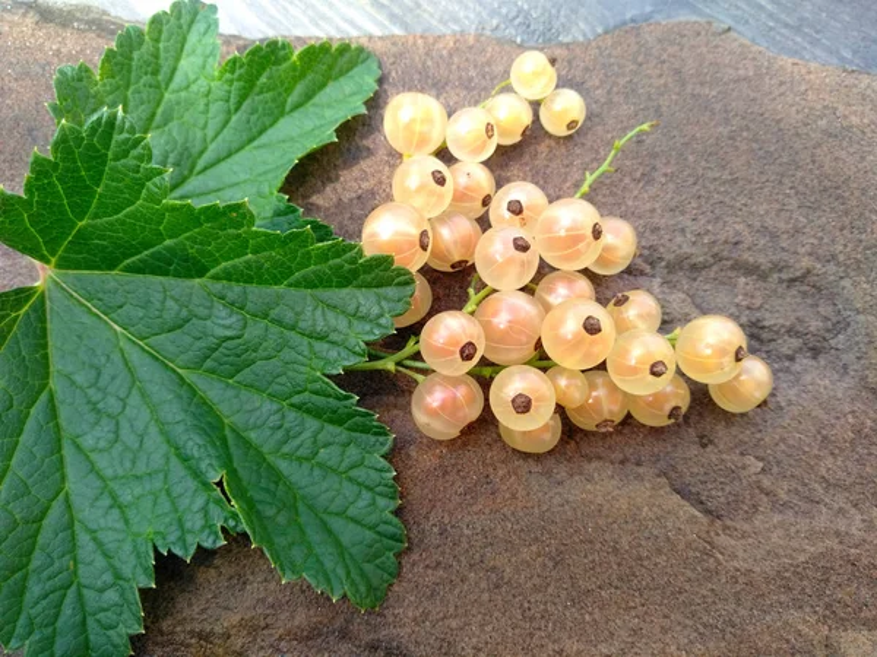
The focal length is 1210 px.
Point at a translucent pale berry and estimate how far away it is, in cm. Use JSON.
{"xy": [578, 333], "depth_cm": 15.2}
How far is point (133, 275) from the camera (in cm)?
15.0
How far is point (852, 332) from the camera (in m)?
0.168
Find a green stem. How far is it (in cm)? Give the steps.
Location: (611, 158)
Edges: (576, 197), (649, 121)
Apparent size = sqrt((649 - 576)^2 + (197 - 121)^2) = 105 px
Physical size ≈ 1.5 cm
Depth = focal length * physical size / apparent size = 1210 * 1.5 / 105 = 17.3 cm
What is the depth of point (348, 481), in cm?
15.1
